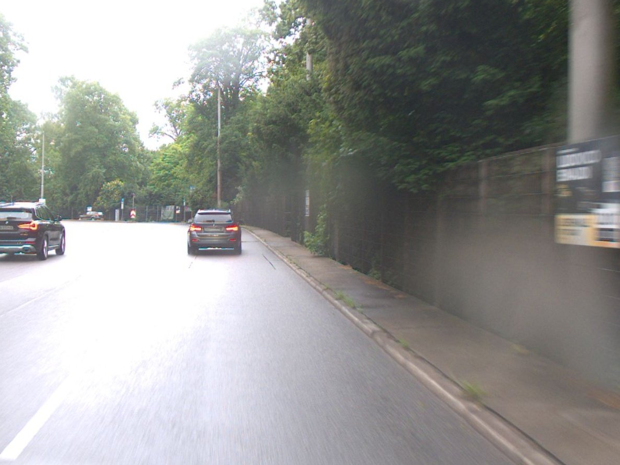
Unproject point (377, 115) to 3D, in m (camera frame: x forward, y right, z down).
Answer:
(12.78, 1.00, -1.68)

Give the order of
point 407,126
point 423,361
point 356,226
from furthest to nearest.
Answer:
1. point 356,226
2. point 407,126
3. point 423,361

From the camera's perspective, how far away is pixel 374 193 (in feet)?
58.9

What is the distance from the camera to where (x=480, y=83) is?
37.1 ft

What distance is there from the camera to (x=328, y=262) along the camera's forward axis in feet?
70.9

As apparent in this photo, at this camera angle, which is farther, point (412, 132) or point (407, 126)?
point (407, 126)

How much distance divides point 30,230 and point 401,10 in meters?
15.1

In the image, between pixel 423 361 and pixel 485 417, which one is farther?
pixel 423 361

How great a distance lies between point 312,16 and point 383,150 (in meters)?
2.61

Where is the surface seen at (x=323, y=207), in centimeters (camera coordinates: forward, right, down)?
(2434, 37, -68)

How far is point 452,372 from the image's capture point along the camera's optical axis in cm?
757

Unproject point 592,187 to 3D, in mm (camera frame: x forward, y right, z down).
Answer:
(7416, 2397, -367)

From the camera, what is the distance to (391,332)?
32.6 feet

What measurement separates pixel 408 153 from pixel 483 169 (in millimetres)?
1967

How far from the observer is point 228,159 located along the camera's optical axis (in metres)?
77.8

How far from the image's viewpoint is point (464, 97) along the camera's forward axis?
11923 millimetres

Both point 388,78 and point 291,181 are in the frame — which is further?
point 291,181

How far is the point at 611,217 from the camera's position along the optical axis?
27.4ft

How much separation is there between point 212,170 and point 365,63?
68.5m

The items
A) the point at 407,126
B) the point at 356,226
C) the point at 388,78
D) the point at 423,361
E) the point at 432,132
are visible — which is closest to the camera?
the point at 423,361

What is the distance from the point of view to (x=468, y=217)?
12377 mm

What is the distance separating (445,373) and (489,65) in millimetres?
4713

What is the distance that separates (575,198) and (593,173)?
1.02ft
